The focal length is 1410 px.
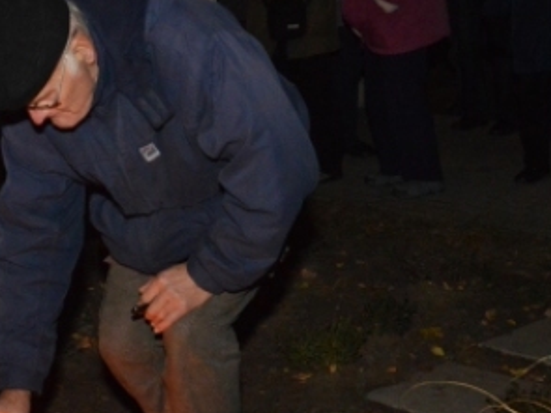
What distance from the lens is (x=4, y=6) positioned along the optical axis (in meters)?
3.11

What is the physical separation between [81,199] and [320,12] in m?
4.49

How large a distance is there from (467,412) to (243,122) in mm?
2220

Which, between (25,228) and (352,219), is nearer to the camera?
(25,228)

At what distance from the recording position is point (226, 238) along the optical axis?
3525 mm

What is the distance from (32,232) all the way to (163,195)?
37 cm

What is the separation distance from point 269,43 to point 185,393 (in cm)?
466

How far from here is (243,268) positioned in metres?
3.55

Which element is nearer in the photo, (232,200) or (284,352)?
(232,200)

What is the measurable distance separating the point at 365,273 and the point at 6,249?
3454 mm

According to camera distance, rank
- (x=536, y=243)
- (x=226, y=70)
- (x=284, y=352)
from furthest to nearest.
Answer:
(x=536, y=243) → (x=284, y=352) → (x=226, y=70)

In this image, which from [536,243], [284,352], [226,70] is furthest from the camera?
[536,243]

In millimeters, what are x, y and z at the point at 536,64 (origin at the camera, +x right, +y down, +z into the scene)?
(1481, -807, 8259)

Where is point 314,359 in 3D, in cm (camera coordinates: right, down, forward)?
(16, 63, 578)

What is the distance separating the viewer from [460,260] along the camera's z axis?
23.2ft

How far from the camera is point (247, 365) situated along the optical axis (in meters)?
5.92

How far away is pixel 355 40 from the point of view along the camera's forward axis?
9.15 metres

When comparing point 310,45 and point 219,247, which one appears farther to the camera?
point 310,45

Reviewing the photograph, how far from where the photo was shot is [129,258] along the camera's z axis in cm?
394

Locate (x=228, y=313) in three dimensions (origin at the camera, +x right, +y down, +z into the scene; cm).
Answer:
(-13, 29, 382)

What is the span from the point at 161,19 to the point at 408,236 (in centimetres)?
428

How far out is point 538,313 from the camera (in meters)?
6.38

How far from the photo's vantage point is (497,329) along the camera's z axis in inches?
243
